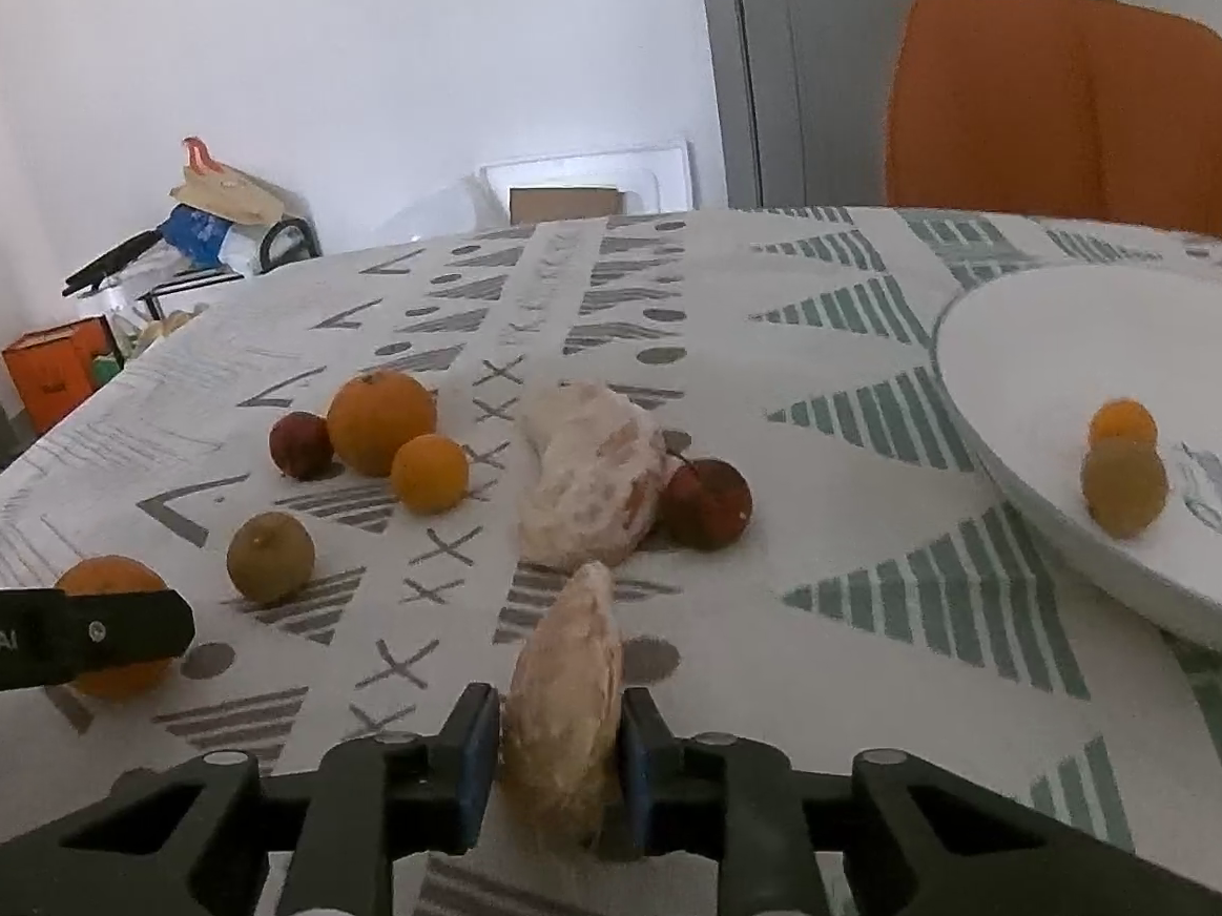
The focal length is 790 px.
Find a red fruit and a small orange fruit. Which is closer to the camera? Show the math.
Red fruit: pixel (301, 445), depth: about 27.8 cm
Small orange fruit: pixel (429, 470), depth: about 24.6 cm
Comparison: 24.6 < 27.8
Closer: small orange fruit
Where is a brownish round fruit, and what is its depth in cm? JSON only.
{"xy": [271, 555], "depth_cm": 22.3}
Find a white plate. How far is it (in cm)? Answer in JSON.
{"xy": [1054, 351], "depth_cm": 23.3}
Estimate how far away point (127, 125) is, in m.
1.720
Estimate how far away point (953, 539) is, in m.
0.198
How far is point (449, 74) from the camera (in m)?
1.537
